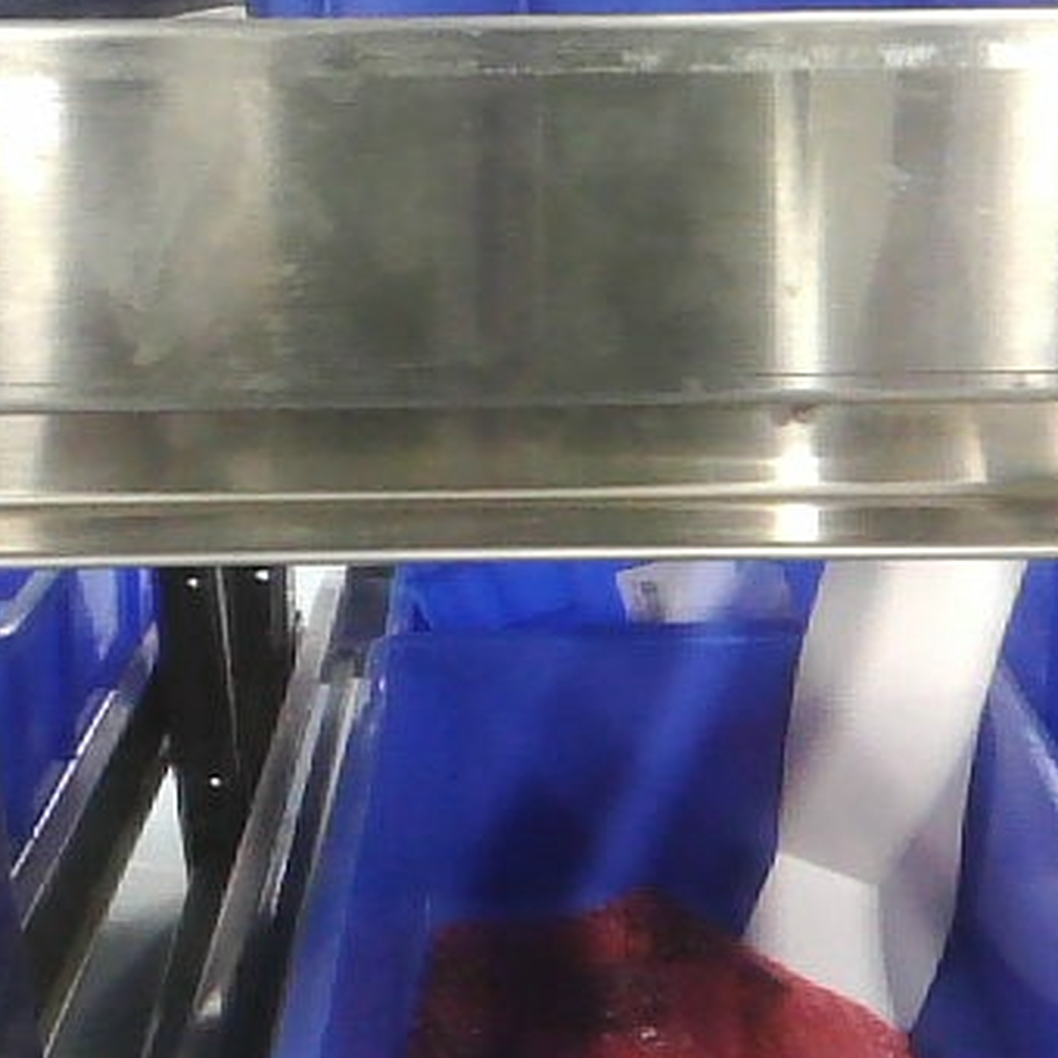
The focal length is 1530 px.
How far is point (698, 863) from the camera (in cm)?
91.3
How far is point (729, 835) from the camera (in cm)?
90.9
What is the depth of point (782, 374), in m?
0.274
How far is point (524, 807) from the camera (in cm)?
90.6
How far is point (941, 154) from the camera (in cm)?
26.3
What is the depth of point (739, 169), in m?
0.264
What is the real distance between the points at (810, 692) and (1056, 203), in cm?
64.3
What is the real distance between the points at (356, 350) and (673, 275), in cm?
5.8
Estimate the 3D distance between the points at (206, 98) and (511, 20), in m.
0.275
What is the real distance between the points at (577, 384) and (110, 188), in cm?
8.9
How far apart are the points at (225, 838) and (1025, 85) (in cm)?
117.0
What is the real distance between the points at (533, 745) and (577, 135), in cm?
68.5
